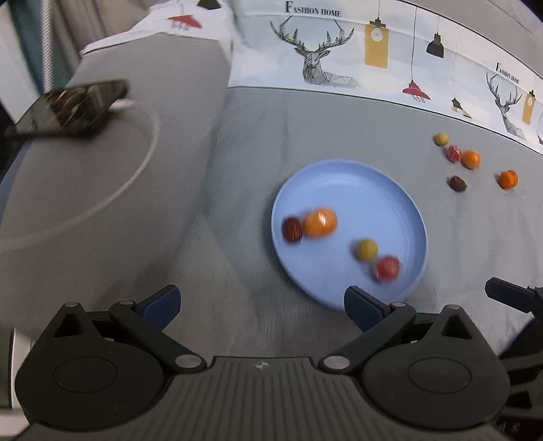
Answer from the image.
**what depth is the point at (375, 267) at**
about 10.4 in

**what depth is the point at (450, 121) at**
about 16.5 in

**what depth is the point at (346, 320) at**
about 9.9 in

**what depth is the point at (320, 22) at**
about 16.3 in

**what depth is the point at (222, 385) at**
about 2.0 in

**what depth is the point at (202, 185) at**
about 10.3 in

